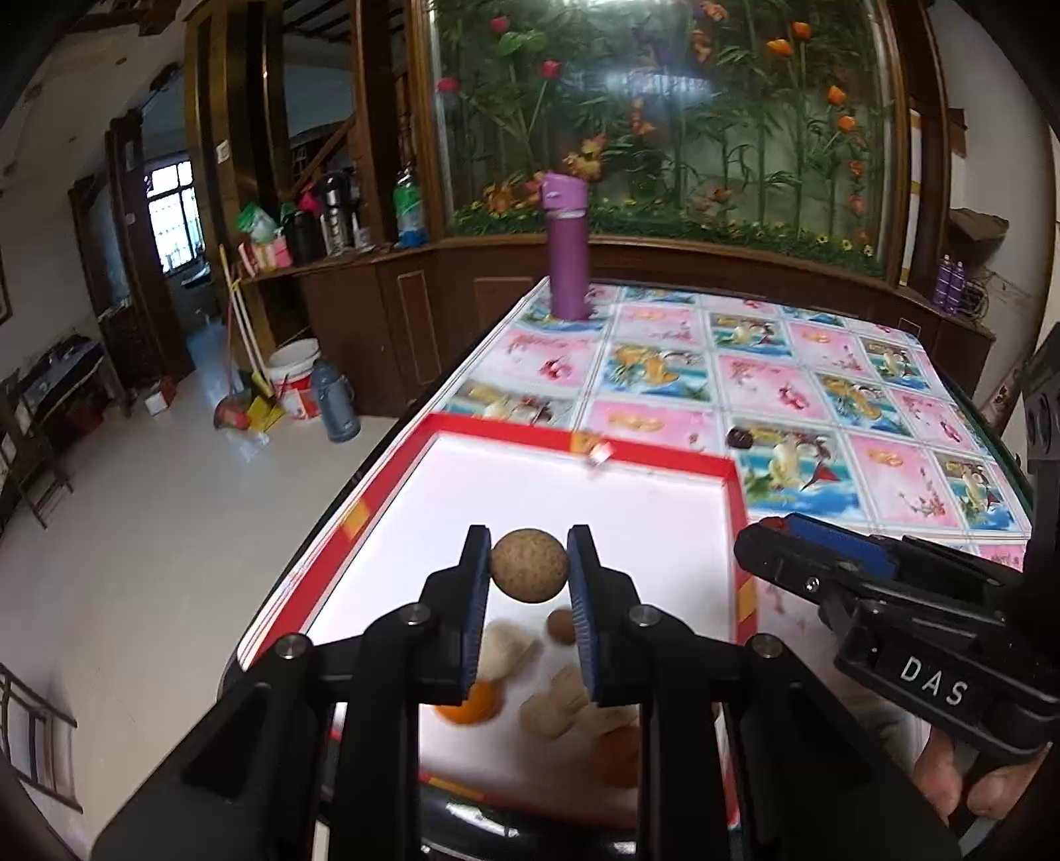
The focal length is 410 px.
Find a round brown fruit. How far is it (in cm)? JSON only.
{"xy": [528, 560], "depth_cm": 11.5}
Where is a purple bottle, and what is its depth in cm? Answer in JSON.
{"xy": [564, 195], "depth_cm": 48.5}
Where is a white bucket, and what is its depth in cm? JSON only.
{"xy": [289, 369], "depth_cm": 160.5}
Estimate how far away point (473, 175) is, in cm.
127.3
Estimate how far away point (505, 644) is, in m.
0.173
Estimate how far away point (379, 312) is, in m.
1.438
